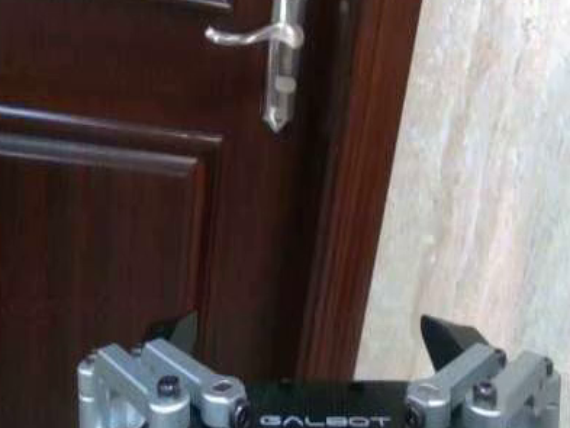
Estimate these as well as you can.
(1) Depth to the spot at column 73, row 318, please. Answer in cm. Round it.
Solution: 73
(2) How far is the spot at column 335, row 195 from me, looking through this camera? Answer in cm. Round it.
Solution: 60
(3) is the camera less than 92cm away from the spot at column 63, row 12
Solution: yes
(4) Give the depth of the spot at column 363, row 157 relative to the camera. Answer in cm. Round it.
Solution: 58
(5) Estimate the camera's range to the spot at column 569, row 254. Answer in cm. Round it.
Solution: 71
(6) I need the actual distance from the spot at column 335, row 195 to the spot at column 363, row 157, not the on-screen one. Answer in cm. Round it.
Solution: 5
